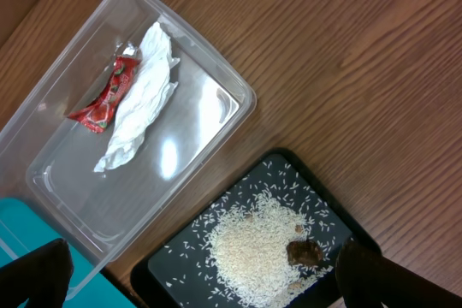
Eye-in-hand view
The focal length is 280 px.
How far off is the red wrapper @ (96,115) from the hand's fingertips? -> 12.7 in
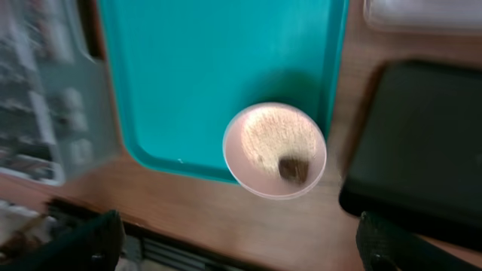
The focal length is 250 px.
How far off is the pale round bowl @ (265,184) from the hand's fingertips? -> 9.1 in
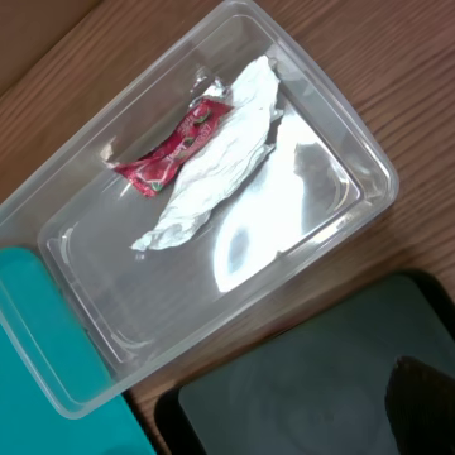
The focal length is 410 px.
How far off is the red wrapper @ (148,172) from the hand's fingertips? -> 12.1 in
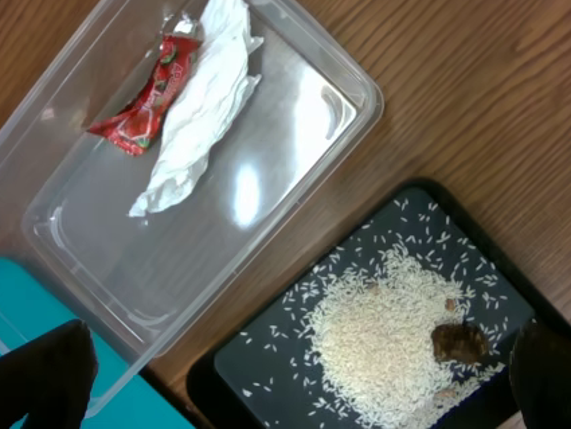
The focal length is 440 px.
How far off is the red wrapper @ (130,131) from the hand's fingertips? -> 12.9 in
